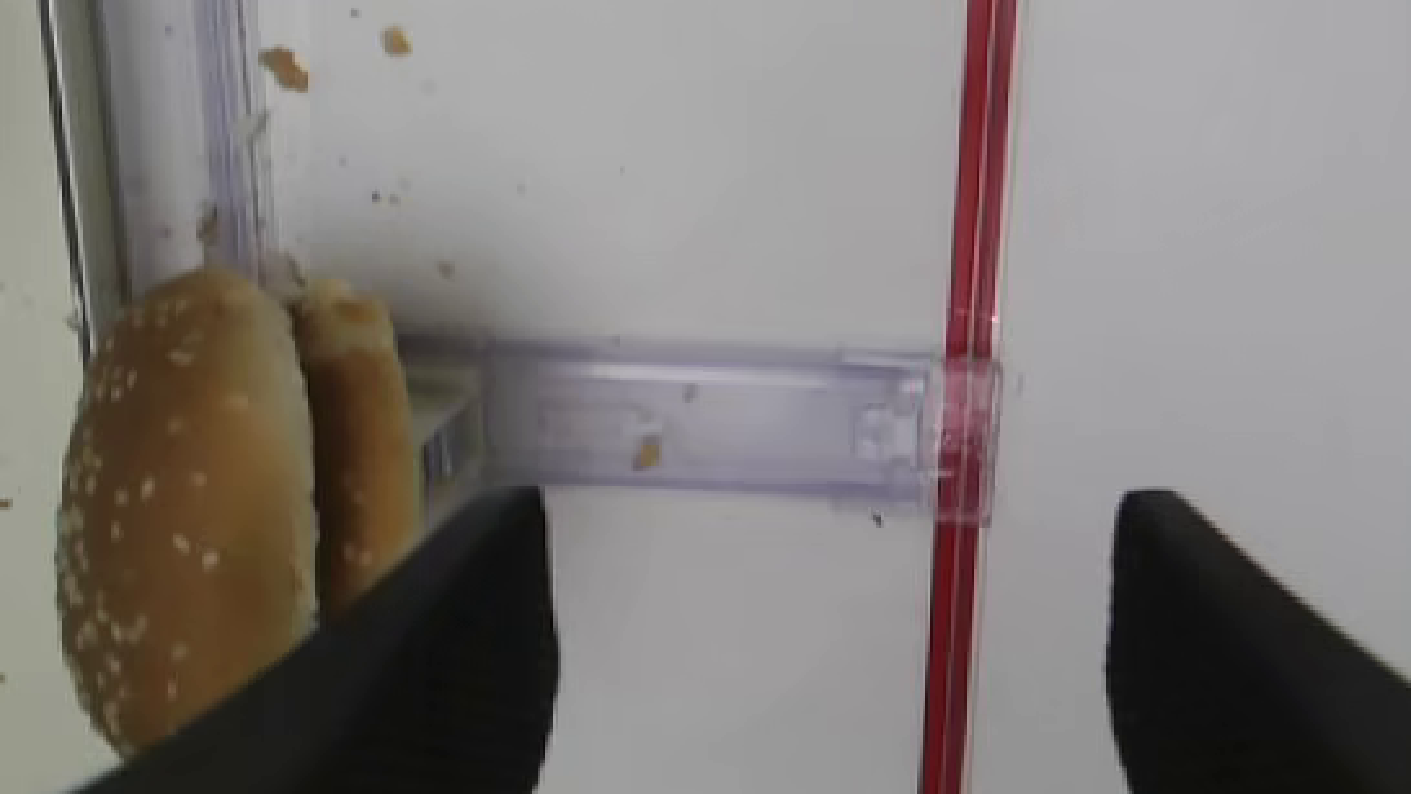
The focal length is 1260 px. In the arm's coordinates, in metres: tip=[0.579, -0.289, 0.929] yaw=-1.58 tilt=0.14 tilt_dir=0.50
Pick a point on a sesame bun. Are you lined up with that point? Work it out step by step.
Sesame bun: at (179, 515)
Going straight down, the gripper lands at: (878, 204)
Error right in the image ~ -0.101 m
Error up in the image ~ -0.027 m
Image right, in the arm's axes = (cos(yaw), sin(yaw)) = (cos(-1.58), sin(-1.58)) = (-0.009, -1.000)
Image up, in the arm's axes = (-sin(yaw), cos(yaw)) = (1.000, -0.009)
Move = error right * image right + error up * image up = -0.101 * (-0.009, -1.000) + (-0.027) * (1.000, -0.009) = (-0.026, 0.101) m
Goal = tip + move = (0.579, -0.289) + (-0.026, 0.101) = (0.553, -0.188) m
Distance to move = sqrt((-0.026)**2 + 0.101**2) = 0.104 m
Lined up (within 0.02 m)? 0.104 >= 0.02, so no
